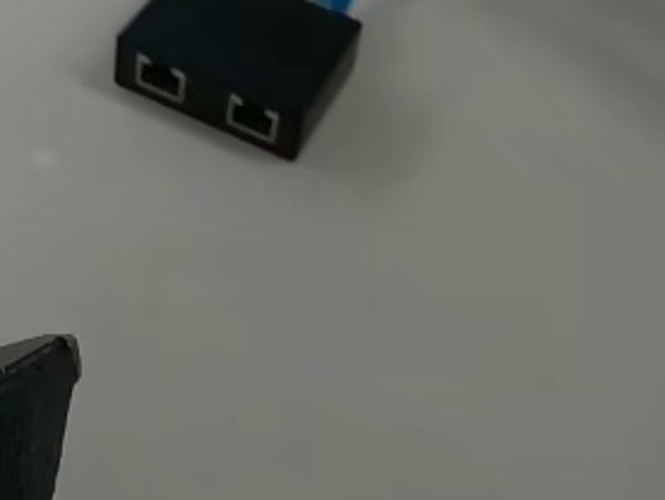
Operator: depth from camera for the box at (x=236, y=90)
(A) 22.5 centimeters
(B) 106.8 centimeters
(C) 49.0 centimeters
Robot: (A)
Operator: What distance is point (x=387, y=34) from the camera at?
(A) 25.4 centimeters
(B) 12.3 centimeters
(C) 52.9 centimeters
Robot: (A)
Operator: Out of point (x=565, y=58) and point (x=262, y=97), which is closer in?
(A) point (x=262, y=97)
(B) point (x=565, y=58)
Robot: (A)
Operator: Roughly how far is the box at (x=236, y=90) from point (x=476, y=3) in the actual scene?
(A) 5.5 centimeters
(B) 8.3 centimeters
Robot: (B)
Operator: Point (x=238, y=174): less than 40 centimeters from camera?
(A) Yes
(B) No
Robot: (A)
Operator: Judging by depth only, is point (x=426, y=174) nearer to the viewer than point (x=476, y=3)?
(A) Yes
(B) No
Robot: (A)
